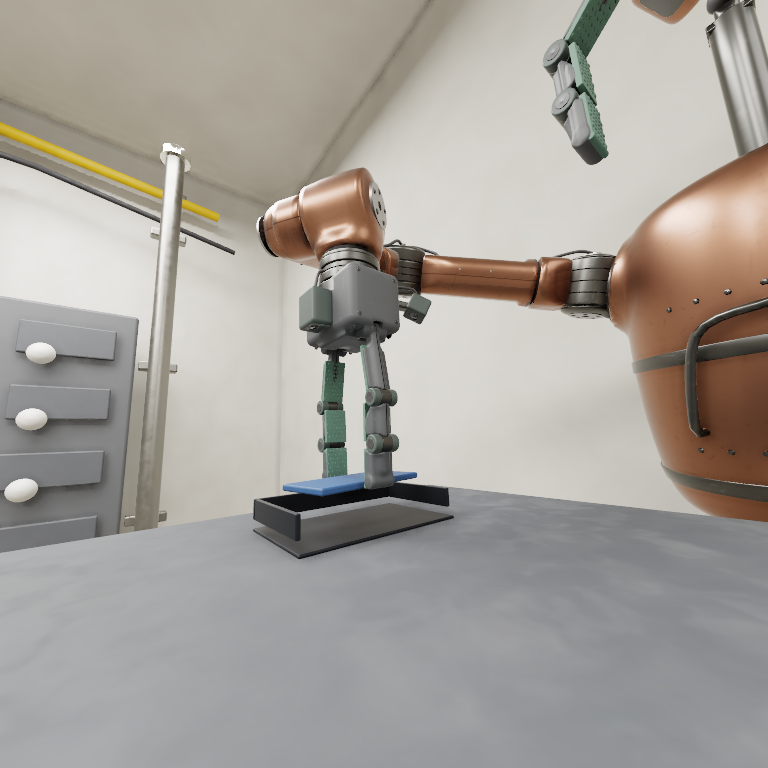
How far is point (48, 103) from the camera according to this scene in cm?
212.3

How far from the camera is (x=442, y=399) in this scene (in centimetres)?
142.5

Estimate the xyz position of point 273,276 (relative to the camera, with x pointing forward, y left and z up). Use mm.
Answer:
(3043, 1022, 995)

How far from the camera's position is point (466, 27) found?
58.29 inches

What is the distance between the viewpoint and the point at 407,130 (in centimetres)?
176.5

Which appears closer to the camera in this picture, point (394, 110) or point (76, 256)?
point (394, 110)

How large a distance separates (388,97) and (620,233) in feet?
5.65

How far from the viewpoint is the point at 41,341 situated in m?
1.76

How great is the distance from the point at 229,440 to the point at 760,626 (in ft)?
9.32

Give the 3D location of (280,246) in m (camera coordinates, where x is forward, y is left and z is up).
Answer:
(0.367, 0.116, 0.154)

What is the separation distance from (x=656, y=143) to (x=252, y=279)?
2792mm

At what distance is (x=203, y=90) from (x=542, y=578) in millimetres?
2997

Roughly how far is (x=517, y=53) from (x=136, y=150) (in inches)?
107.05

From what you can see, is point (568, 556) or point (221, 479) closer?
point (568, 556)

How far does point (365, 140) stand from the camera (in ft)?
6.90

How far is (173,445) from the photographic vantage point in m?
2.36

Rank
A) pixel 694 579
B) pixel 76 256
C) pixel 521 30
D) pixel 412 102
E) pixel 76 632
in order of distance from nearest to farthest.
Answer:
1. pixel 76 632
2. pixel 694 579
3. pixel 521 30
4. pixel 412 102
5. pixel 76 256

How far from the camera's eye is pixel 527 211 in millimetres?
1177

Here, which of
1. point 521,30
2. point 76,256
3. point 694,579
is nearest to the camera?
point 694,579

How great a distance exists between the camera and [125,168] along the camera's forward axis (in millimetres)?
2445

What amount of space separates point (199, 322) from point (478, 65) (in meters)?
2.37

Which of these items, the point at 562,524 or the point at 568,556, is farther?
the point at 562,524

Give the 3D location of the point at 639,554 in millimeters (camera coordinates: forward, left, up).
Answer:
(208, -161, -108)
